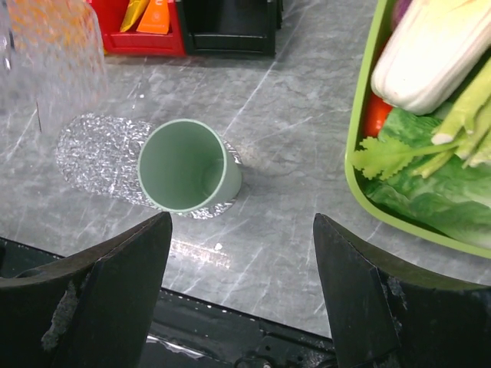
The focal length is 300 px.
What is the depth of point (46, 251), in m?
0.446
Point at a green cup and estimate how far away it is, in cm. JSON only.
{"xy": [188, 172], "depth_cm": 36.8}
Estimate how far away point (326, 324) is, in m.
0.366
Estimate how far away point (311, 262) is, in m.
0.375
